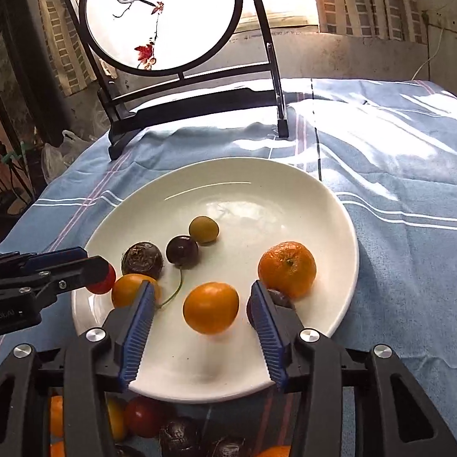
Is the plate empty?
No, there are several fruits on the plate.

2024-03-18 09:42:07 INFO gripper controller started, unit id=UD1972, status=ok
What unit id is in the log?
The unit id in the log is UD1972.

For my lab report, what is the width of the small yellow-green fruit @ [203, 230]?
~1.1 inches.

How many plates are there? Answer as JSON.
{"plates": 1}

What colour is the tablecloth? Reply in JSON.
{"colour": "blue"}

